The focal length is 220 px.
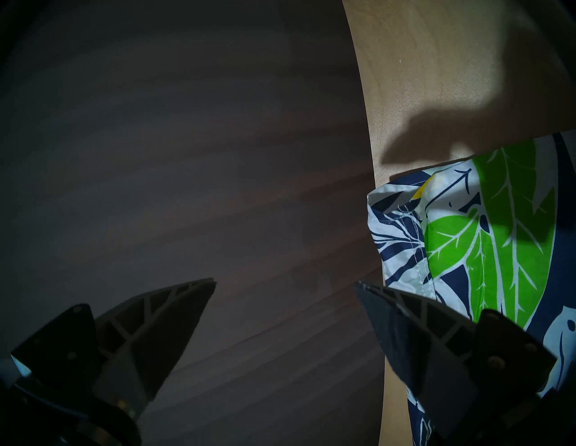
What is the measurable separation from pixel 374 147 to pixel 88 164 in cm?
65.9

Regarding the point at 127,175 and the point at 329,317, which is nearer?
the point at 127,175

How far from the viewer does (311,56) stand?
2.404 ft

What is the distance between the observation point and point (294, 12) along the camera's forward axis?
0.664 metres

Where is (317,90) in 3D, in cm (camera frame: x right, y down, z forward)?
(11.8, -47.9, 76.5)

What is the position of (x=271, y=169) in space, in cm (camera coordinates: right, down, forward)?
(-4.6, -17.1, 72.9)

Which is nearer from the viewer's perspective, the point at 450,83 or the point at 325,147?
the point at 450,83

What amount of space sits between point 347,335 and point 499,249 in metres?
1.035

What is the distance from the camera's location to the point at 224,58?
59.2 cm

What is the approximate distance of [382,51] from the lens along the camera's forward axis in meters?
0.172

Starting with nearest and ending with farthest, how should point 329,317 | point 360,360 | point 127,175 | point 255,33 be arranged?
1. point 127,175
2. point 255,33
3. point 329,317
4. point 360,360

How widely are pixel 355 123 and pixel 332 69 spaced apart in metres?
0.231

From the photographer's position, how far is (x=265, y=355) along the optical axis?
81.3 cm

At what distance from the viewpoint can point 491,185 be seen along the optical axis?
12.8 centimetres

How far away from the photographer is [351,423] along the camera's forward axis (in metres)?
1.135

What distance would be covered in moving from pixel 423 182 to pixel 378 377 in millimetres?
1473

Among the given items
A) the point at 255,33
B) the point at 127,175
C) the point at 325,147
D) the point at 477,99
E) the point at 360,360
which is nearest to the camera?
the point at 477,99

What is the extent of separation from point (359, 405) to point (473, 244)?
151.1cm

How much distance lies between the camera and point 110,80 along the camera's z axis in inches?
18.31

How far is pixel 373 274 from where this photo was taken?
104.0cm

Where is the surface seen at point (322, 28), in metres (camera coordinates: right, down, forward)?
(0.146, -0.737, 0.734)

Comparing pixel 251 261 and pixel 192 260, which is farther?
pixel 251 261

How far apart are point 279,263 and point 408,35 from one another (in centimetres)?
72.4
